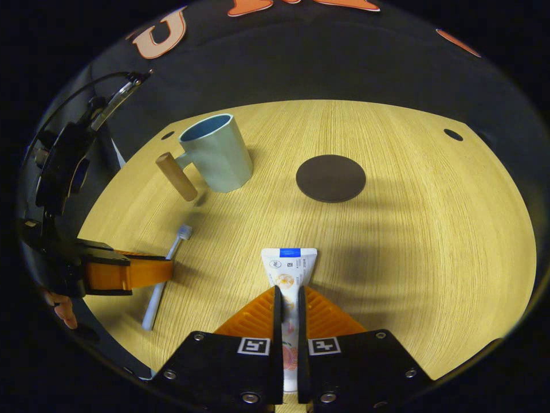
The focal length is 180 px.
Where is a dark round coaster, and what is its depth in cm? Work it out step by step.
Location: (330, 178)
Endpoints: (295, 178), (366, 178)
Apparent size = 366 - 295 = 71 px
Real size ≈ 11.1 cm
Distance from the camera = focal length · real size / apparent size = 180 · 11.1 / 71 = 28.1 cm
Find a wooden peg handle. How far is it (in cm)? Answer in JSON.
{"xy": [176, 176], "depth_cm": 21.3}
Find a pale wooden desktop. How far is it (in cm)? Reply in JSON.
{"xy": [405, 229], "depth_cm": 20.5}
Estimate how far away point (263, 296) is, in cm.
11.8
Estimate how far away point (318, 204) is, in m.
0.25
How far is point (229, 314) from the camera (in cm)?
17.3
